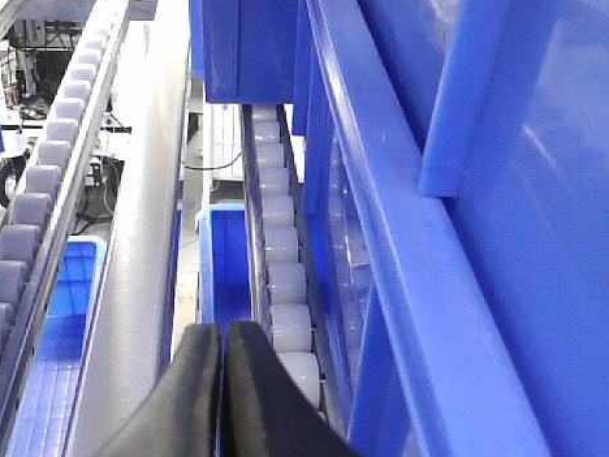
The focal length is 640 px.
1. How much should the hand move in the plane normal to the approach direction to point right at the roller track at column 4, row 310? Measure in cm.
Left 12.1cm and down 11.3cm.
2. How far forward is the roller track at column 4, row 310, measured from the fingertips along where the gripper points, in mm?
Approximately 219mm.
